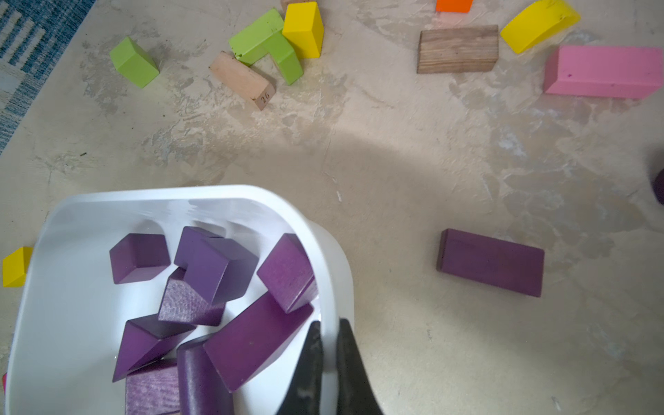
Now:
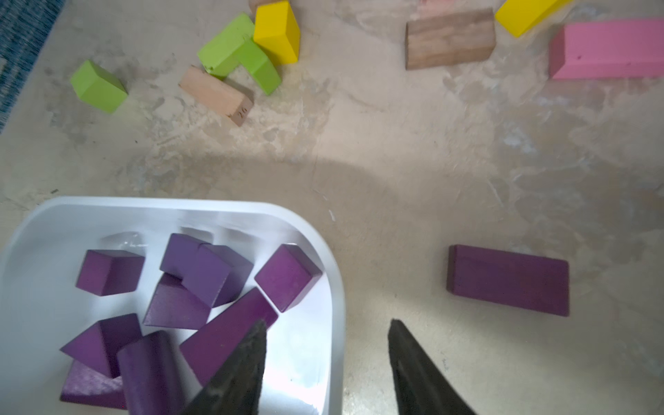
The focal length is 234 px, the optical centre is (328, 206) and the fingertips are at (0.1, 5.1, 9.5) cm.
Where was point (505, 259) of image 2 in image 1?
[490, 244]
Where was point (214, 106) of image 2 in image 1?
[239, 90]
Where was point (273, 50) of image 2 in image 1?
[299, 44]
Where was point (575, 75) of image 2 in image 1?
[566, 91]
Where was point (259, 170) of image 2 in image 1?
[276, 150]
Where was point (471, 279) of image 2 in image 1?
[459, 259]
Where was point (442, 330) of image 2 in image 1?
[429, 304]
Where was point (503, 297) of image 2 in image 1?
[485, 276]
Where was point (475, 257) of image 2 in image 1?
[464, 240]
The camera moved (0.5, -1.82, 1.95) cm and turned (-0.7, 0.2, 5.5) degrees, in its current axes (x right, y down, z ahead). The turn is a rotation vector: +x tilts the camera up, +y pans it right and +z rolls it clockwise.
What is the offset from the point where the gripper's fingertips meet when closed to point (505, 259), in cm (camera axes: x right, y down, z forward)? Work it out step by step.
In image 1: (490, 244)
Lens distortion: small
Without the rotation = (490, 244) rotated by (0.7, -0.2, -5.5) degrees = (491, 225)
Disparity in y = 225 - 259 = -34 px
Pixels from centre = 225 - 206 = 19 px
Depth = (focal length * move down - pixels from centre * move ahead) / disparity = (234 * (-1.82) - 19 * 1.95) / (-34) = (-425.88 - 37.05) / (-34) = -462.93 / (-34) = 13.6 cm
Right of the camera: about 10.4 cm
Down from the camera: about 2.9 cm
Offset = (right, down, depth) - fingertips = (10.4, 2.9, 13.6) - (0.1, 5.1, 9.5) = (10.3, -2.2, 4.1) cm
If I closed now, would that point be between the fingertips? no
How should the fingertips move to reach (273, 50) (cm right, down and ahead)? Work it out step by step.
In image 1: (299, 44)
Lens distortion: small
Without the rotation = (299, 44) rotated by (0.7, -0.2, -5.5) degrees = (282, 43)
Disparity in x = 282 - 273 = 9 px, too small to triangulate
Depth: about 20.4 cm
Right of the camera: about -4.7 cm
Down from the camera: about -12.7 cm
Offset = (right, down, depth) - fingertips = (-4.7, -12.7, 20.4) - (0.1, 5.1, 9.5) = (-4.8, -17.8, 10.9) cm
If I closed now, would that point be between the fingertips? no
